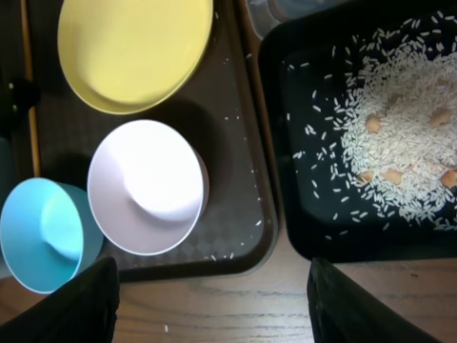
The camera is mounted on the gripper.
Quick question: the black tray located at 298,43 or the blue bowl located at 50,232, which is closer to the gripper's fingertips? black tray
Is the gap between the gripper fingertips and the small white bowl located at 148,175 at most 50 centimetres, measured in a straight line? Return a boolean. true
